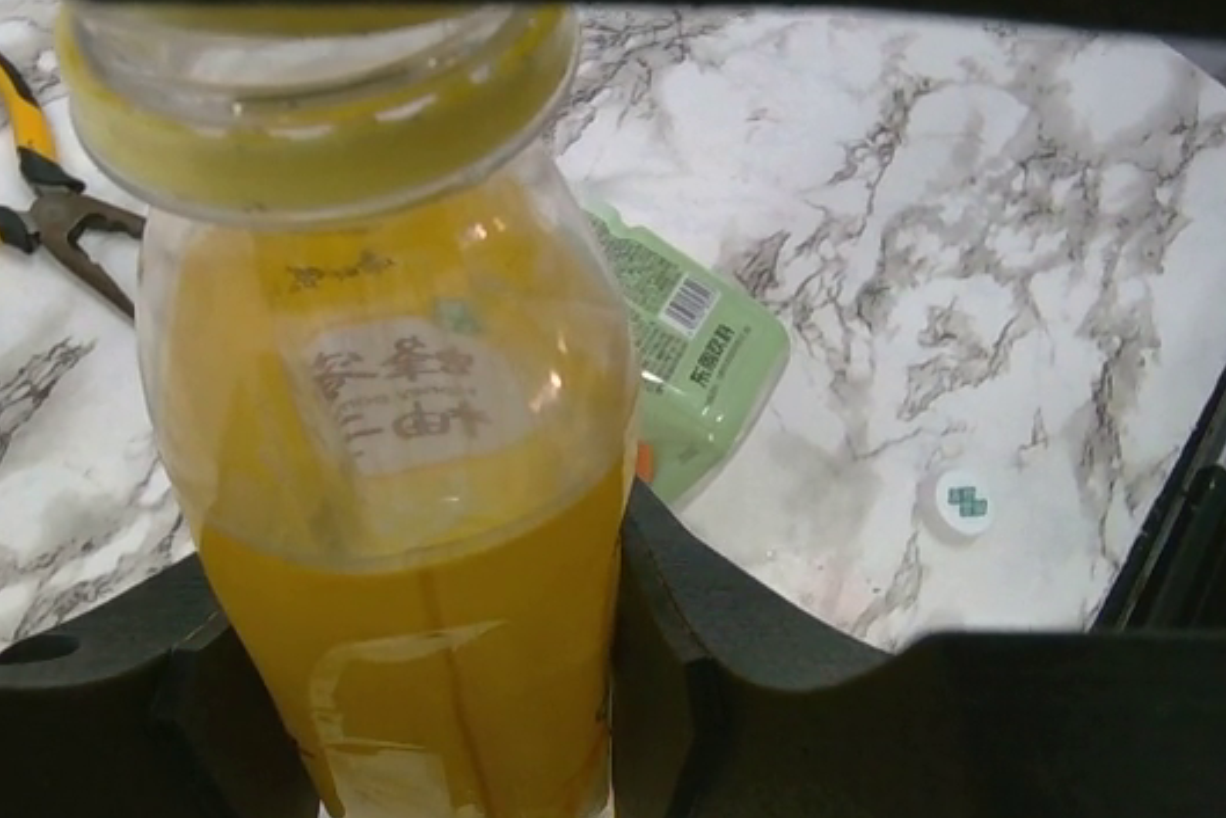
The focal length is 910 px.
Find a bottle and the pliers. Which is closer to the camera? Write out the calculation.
Bottle: pixel (390, 369), depth ≈ 7.3 cm
Pliers: pixel (66, 212), depth ≈ 35.5 cm
Depths: 7.3 < 35.5
Answer: bottle
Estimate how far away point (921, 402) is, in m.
0.41
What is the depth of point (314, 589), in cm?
8.0
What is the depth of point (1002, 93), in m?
0.50
